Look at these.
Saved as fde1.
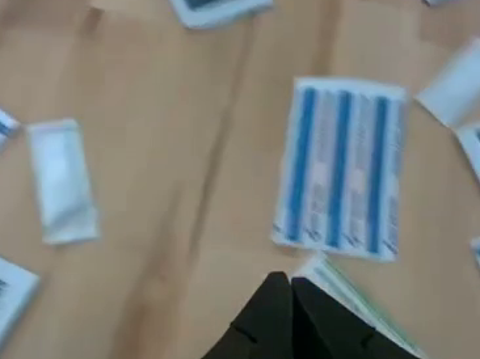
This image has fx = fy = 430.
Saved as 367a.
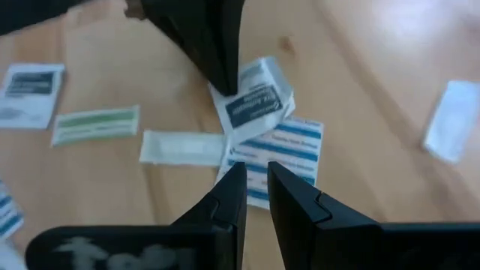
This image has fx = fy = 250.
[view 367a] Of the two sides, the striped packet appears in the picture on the left.
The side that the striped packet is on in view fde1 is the right.
